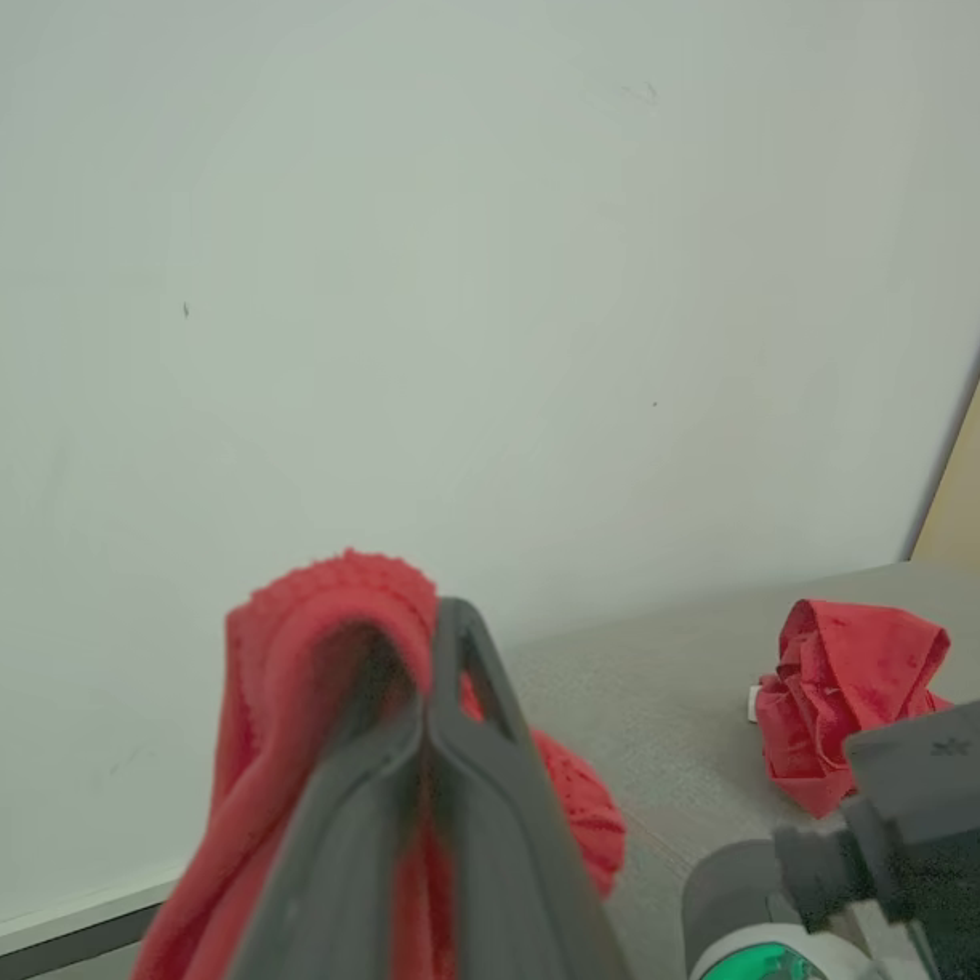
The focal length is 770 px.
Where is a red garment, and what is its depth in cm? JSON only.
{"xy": [860, 654], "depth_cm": 52.4}
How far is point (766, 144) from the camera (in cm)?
83.5
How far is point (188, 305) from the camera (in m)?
0.572
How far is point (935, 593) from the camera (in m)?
1.132
